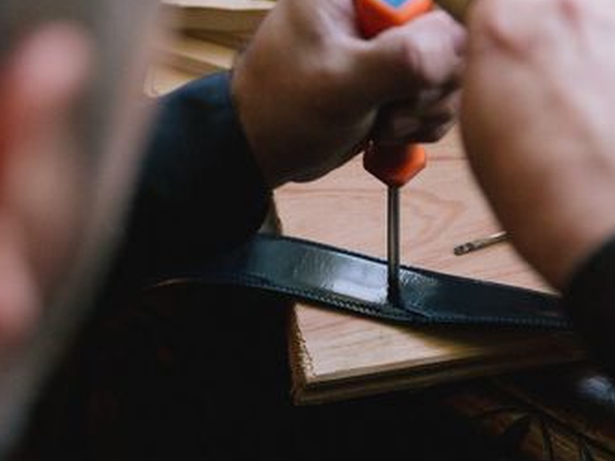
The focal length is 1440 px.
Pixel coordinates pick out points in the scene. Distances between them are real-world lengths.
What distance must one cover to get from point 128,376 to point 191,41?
8.7 inches

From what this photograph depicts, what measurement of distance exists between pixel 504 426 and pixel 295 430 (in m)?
0.17

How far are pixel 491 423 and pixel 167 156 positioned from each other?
0.67ft

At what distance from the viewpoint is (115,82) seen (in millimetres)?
376

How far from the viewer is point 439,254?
71 cm

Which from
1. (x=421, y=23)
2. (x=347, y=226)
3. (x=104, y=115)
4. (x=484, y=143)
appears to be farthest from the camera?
(x=347, y=226)

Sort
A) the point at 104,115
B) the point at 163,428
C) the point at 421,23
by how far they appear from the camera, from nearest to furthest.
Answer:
the point at 104,115 → the point at 421,23 → the point at 163,428

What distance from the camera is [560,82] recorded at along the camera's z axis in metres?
0.47

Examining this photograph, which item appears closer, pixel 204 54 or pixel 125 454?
pixel 204 54

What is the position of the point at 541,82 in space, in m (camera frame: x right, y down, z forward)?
(0.08, -0.05, 0.47)

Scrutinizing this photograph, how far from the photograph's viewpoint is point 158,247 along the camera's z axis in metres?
0.70

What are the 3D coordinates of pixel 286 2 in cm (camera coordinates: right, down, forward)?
(-1, -10, 66)

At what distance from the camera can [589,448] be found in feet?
2.26

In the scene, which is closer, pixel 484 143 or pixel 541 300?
pixel 484 143

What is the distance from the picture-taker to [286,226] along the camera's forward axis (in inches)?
28.4

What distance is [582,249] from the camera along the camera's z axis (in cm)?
44

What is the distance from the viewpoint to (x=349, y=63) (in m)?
0.63

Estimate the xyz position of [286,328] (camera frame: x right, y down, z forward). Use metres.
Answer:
(-0.01, 0.05, 0.78)

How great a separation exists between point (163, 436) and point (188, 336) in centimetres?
10

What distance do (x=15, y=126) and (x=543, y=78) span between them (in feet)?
0.65

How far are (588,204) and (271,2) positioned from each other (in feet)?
1.20

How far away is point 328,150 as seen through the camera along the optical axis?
2.21 feet

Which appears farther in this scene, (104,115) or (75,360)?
(75,360)
